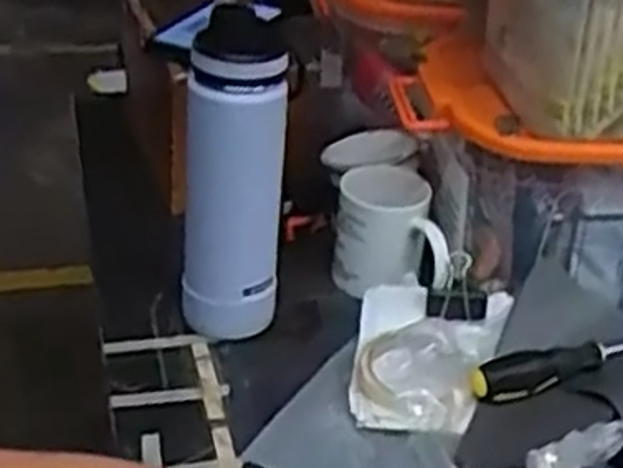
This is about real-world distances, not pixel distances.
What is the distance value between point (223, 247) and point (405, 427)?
0.685ft

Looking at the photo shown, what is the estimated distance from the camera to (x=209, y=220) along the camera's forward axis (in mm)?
851

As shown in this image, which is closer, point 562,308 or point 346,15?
point 562,308

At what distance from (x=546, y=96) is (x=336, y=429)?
29.0cm

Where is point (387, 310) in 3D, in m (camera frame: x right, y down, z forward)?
(0.062, 0.062, 0.863)

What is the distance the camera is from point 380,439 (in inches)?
30.02

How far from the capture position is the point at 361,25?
1.05 m

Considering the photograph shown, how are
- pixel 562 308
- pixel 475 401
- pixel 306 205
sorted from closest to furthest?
pixel 475 401 < pixel 562 308 < pixel 306 205

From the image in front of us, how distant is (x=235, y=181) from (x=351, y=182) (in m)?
0.13

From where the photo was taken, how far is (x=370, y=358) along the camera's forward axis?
2.733ft

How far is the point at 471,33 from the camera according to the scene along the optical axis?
943 mm

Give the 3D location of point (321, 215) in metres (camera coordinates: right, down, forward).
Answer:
(0.009, -0.017, 0.982)

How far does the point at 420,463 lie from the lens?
74.8 centimetres

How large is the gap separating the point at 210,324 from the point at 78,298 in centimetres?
146.9

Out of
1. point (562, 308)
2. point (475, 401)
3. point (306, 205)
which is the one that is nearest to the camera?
point (475, 401)

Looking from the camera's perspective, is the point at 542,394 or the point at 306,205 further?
the point at 306,205

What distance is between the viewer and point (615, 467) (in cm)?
70.3

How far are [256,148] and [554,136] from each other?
0.22m

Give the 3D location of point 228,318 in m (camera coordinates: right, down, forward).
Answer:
(-0.066, 0.068, 0.867)

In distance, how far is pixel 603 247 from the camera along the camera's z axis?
854 millimetres

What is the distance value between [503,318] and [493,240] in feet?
0.22

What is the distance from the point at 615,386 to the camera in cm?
78.3

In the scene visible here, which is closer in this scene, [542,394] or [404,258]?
[542,394]
